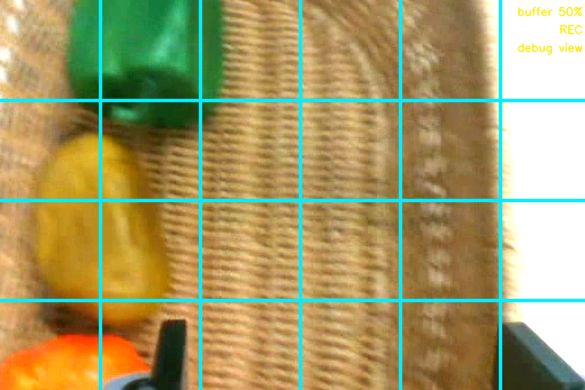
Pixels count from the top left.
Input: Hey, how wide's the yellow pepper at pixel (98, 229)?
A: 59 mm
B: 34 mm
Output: A: 59 mm
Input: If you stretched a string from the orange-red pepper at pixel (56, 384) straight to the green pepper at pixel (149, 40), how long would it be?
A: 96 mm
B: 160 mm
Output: B: 160 mm
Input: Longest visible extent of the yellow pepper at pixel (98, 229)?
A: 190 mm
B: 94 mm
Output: B: 94 mm
